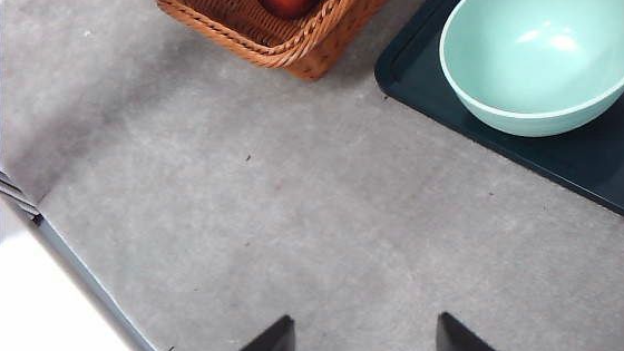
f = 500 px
**Question:** If the right half of the photo were blacked out, could you still see the teal ceramic bowl at x=544, y=45?
**Answer:** No

**Question:** Is less or more of the teal ceramic bowl at x=544, y=45 found on the photo's right half than on its left half?
**Answer:** More

